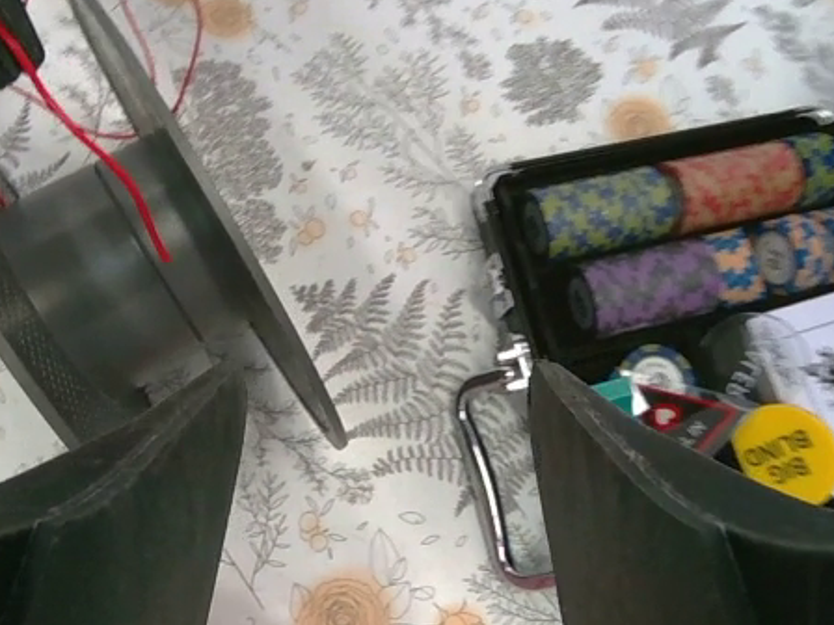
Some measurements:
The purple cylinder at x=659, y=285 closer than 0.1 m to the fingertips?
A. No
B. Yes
A
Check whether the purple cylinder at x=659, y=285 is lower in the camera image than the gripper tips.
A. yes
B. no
B
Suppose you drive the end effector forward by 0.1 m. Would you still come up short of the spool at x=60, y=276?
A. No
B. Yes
A
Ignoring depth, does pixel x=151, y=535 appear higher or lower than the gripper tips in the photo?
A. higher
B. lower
B
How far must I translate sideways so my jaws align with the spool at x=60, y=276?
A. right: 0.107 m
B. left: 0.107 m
B
